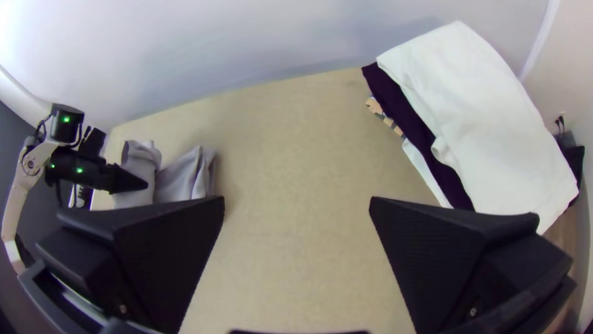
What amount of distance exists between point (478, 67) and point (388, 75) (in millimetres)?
132

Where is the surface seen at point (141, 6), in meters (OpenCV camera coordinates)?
(-0.347, -0.339, 0.316)

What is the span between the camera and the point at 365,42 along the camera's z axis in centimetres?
43.1

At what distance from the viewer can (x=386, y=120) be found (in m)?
0.340

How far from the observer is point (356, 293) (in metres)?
0.278

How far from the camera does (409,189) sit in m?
0.301

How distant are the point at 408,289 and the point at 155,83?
749 mm

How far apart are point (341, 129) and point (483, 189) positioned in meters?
0.241

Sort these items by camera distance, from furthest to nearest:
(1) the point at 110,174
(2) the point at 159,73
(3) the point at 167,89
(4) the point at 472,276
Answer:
1. (3) the point at 167,89
2. (2) the point at 159,73
3. (1) the point at 110,174
4. (4) the point at 472,276

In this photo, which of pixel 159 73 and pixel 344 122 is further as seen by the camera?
pixel 159 73

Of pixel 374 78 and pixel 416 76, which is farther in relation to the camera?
pixel 374 78

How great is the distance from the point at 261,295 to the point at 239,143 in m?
0.279

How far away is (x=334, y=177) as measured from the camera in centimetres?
34.6

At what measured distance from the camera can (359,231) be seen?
12.07 inches

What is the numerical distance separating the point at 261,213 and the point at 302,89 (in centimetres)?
24.3

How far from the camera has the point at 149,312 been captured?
1.91 inches

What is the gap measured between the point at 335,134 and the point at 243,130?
0.594ft

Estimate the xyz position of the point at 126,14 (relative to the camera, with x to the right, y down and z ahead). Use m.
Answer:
(-0.404, -0.339, 0.322)

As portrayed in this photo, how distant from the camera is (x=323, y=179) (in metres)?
0.351

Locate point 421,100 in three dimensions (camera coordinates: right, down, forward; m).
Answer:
(0.158, -0.081, 0.246)

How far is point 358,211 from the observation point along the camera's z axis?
317 mm

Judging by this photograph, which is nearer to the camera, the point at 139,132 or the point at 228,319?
the point at 228,319

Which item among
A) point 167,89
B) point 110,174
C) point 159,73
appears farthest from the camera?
point 167,89
